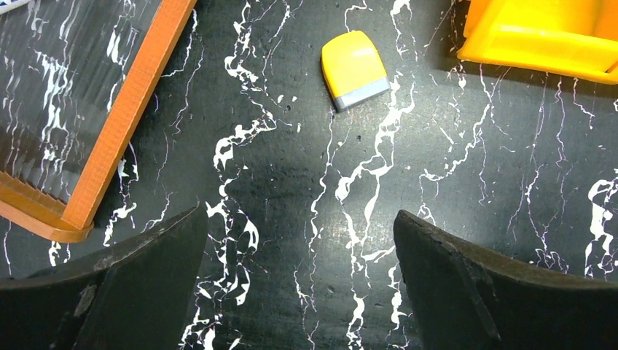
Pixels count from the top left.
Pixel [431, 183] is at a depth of 267mm.
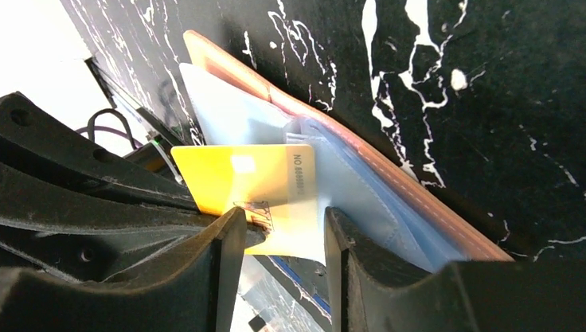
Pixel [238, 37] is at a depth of 145mm.
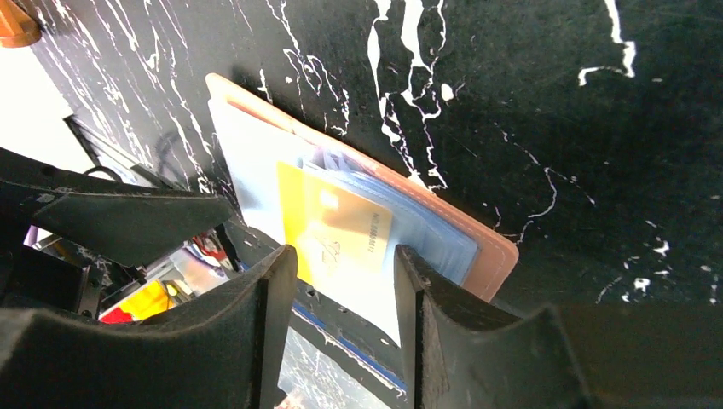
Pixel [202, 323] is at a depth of 69mm.
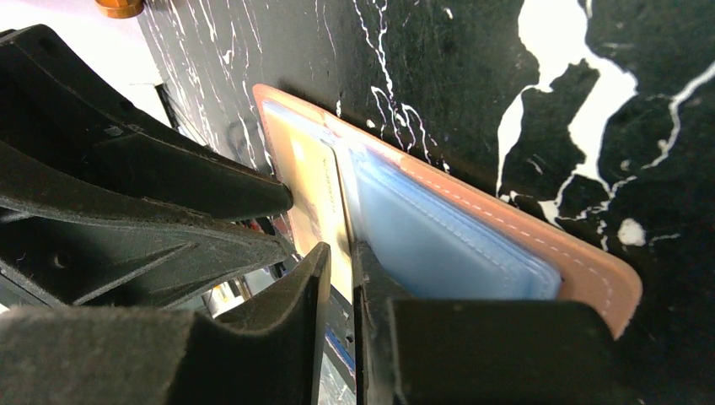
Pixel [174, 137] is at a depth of 162mm.
